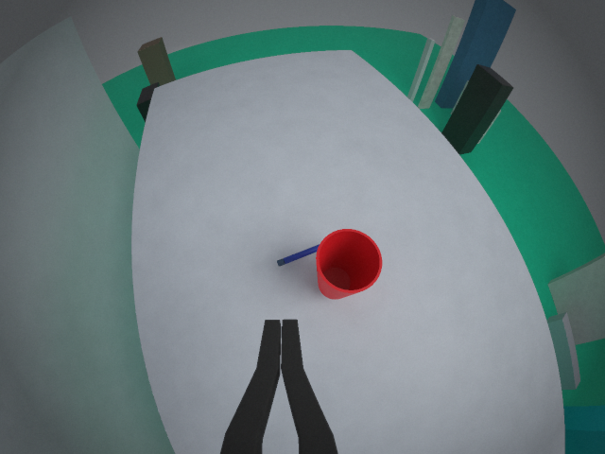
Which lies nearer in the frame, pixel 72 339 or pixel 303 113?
pixel 72 339

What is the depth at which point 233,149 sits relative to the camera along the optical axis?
46.1cm

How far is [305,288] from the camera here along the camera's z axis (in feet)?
1.111

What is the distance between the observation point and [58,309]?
9.84 inches

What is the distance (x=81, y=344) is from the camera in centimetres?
27.8

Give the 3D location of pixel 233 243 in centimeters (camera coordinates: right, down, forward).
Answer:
(-11.0, 2.7, 36.8)

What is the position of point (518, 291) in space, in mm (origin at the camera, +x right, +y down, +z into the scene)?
(443, 133, 328)

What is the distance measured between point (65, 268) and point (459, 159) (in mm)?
924

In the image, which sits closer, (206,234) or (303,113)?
(206,234)

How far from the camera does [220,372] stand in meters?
0.278

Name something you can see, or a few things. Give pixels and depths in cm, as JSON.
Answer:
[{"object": "pen", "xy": [298, 255], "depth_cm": 35.2}, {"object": "cup", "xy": [347, 263], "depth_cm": 32.7}]

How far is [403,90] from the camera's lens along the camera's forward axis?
2.251m

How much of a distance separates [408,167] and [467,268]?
0.770 feet

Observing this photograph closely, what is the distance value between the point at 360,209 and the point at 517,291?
382 millimetres

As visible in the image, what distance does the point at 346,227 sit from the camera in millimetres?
386

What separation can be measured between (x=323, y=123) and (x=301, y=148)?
10.2cm

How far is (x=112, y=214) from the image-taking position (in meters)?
0.545
